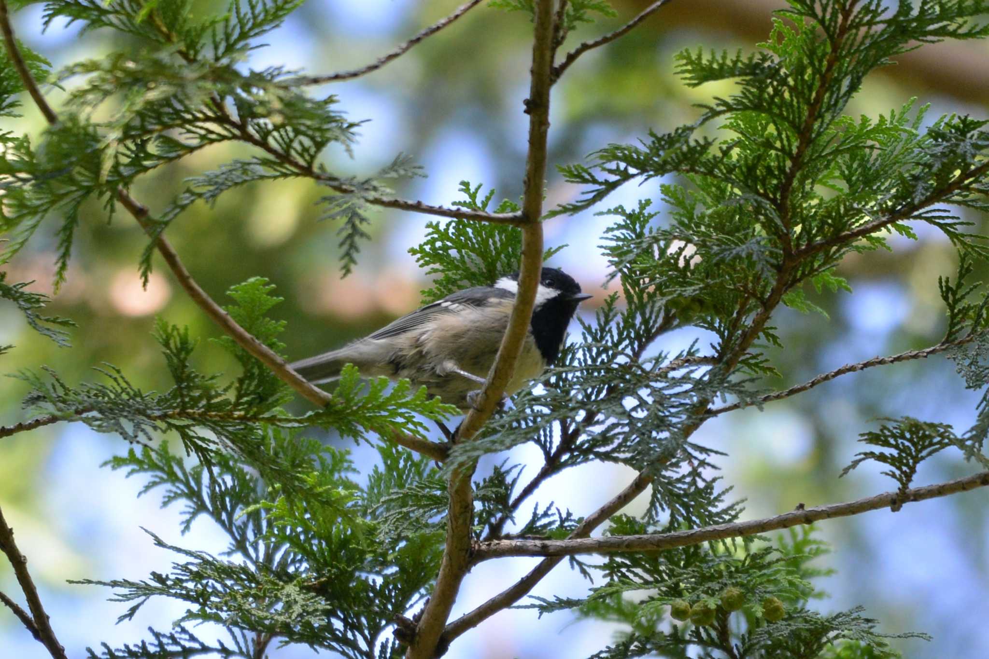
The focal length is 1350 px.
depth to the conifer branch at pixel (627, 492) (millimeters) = 434
